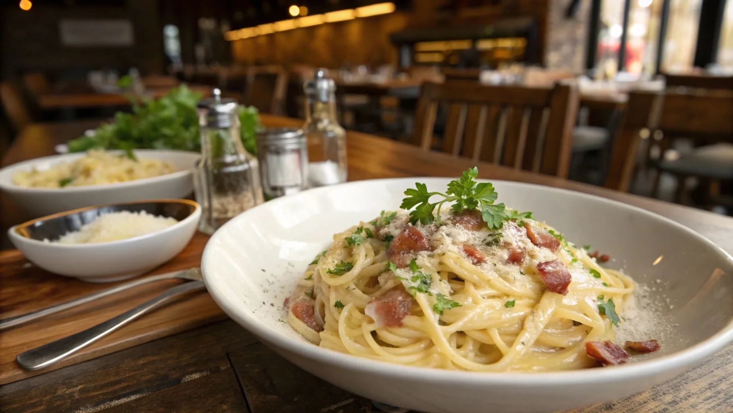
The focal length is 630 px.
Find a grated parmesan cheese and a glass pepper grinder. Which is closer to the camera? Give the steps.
Grated parmesan cheese: pixel (116, 228), depth ~ 41.9 cm
Glass pepper grinder: pixel (224, 165), depth ~ 50.3 cm
Comparison: 41.9 < 50.3
Answer: grated parmesan cheese
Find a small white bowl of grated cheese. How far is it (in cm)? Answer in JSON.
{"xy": [109, 239], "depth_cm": 40.7}
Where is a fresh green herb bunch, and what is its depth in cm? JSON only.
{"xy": [162, 125], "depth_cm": 72.7}
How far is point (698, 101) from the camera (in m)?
0.820
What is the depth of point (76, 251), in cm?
38.3
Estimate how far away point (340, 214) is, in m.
0.458
